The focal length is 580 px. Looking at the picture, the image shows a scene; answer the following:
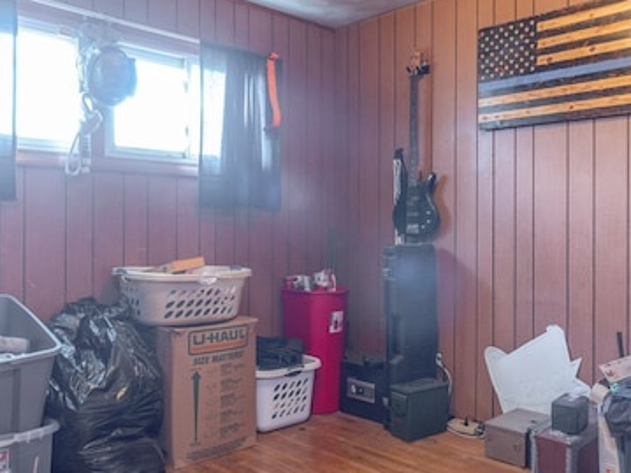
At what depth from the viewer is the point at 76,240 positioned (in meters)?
2.86

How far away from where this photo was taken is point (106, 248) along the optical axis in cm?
295

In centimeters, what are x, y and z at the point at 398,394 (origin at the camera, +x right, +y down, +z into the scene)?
(43, 81, 298)

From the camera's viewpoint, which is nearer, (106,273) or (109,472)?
(109,472)

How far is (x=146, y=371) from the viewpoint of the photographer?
248cm

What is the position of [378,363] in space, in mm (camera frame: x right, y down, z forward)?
(360, 708, 3259)

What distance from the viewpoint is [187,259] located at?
3.11 m

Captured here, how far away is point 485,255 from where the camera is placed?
3.08 meters

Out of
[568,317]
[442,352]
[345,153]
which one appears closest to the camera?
[568,317]

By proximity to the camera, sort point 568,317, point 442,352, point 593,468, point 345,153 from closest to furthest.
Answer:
1. point 593,468
2. point 568,317
3. point 442,352
4. point 345,153

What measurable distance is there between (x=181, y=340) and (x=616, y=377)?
1943 mm

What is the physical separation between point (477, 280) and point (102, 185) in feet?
6.55

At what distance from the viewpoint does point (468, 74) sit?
315cm

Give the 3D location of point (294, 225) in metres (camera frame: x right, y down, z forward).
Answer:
(-0.13, -0.07, 3.72)

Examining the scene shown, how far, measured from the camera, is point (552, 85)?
2781mm

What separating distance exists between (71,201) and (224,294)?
0.85m

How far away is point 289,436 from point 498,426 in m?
1.06

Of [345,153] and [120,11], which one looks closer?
[120,11]

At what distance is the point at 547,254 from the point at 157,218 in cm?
201

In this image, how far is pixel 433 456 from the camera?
2750mm

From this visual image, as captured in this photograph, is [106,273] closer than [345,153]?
Yes

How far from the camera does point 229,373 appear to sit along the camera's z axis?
2.82 m

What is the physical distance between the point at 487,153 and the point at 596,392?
51.8 inches
